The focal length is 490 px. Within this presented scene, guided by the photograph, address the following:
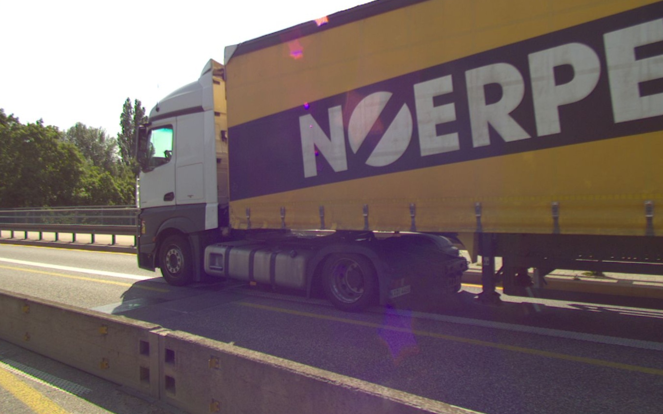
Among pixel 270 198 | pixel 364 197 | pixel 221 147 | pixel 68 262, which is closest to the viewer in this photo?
pixel 364 197

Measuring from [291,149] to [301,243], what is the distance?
4.67 ft

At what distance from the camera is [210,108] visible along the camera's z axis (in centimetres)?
792

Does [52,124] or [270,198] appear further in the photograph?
[52,124]

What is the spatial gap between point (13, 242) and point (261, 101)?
16945 mm

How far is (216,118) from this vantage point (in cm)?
803

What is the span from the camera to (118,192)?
36958 millimetres

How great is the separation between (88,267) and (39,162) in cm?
2732

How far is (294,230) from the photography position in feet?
25.7

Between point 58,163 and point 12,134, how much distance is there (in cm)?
390

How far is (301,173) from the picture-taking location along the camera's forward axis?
319 inches

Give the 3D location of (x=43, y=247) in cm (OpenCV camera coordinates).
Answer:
(-1010, 138, 1687)

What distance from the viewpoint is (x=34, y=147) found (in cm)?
3383

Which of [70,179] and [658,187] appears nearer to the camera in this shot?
[658,187]

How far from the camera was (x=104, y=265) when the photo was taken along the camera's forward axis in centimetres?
1121

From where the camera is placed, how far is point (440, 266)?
5.96 m

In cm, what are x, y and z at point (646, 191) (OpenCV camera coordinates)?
(287, -14, 450)

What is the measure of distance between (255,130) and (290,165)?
0.97 metres

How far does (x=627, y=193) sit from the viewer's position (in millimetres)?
4588

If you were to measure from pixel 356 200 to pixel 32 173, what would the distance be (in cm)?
3366

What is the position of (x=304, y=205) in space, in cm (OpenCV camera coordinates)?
(-47, -3, 829)

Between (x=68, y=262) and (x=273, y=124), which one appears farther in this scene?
(x=68, y=262)

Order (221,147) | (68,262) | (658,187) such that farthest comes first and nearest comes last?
(68,262) > (221,147) > (658,187)
